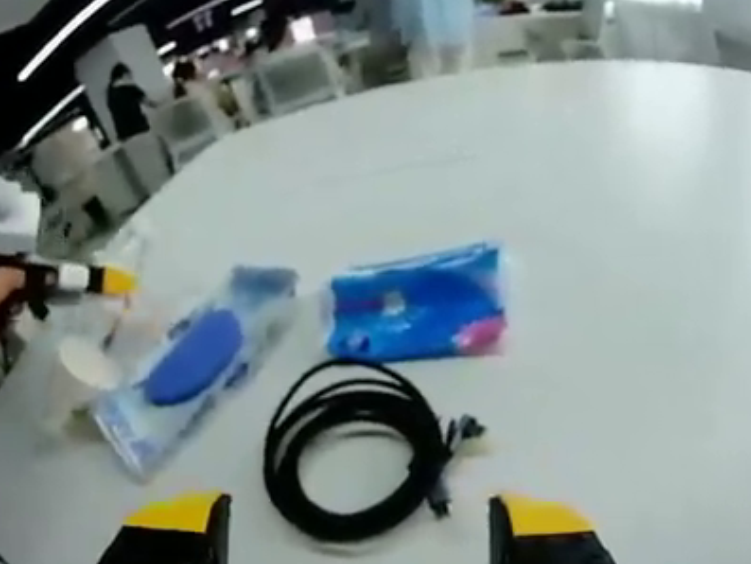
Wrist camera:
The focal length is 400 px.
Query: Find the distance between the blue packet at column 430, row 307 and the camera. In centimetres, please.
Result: 28.7cm
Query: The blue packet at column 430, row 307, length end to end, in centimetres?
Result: 12.4cm
